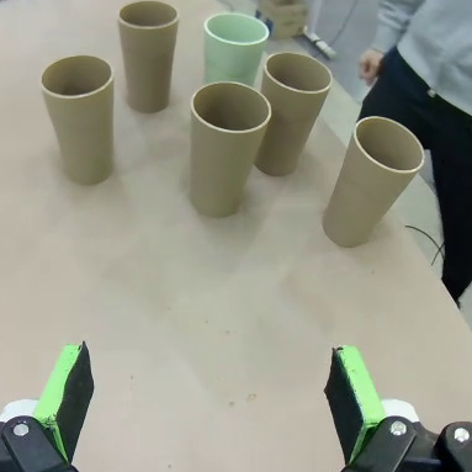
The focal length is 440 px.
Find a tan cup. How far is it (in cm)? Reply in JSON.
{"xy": [78, 81], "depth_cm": 53.7}
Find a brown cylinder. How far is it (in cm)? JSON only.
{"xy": [142, 32], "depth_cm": 55.5}
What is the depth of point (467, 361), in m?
0.466
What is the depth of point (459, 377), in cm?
45.4
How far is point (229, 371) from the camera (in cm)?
46.2
